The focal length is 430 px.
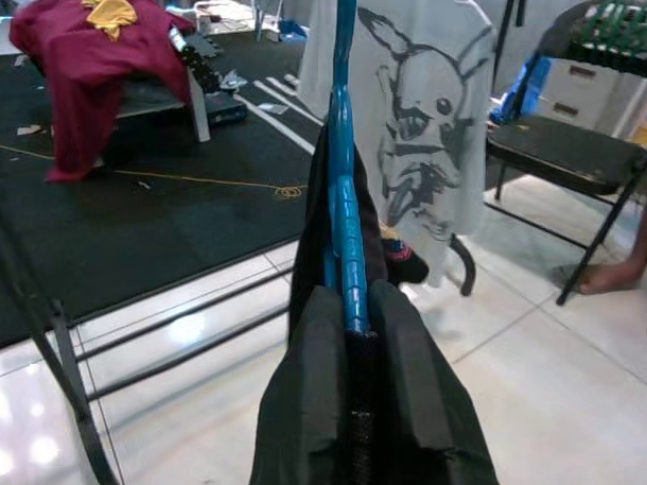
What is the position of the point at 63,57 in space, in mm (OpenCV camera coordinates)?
(-800, -567, 1310)

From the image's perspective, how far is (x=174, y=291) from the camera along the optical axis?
3.695 ft

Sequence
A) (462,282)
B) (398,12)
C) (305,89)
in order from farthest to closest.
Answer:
1. (462,282)
2. (305,89)
3. (398,12)

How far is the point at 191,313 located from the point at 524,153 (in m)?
0.967

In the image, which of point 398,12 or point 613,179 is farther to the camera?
point 613,179

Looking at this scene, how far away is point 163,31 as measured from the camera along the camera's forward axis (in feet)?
4.669

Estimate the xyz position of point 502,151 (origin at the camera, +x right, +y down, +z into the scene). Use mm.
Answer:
(489, -251, 1184)

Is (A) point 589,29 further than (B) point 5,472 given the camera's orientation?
Yes

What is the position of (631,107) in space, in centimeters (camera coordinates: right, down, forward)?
(111.3, -48.7, 156.0)

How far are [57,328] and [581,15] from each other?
1.593 metres

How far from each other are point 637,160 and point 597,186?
23.1cm

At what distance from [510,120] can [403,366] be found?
1.438m

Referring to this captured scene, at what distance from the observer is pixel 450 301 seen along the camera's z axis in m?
1.148

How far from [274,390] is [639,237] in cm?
149.5

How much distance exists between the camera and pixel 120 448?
82.6 centimetres

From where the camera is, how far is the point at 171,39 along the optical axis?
141.7 cm

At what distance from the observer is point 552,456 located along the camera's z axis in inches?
32.85

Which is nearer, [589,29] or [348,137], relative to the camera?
[348,137]

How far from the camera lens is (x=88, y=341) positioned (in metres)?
0.996

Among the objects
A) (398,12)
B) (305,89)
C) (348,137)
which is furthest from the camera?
(305,89)

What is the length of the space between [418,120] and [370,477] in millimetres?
775

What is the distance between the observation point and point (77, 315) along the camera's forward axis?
104.3 cm

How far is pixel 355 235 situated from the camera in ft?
0.399
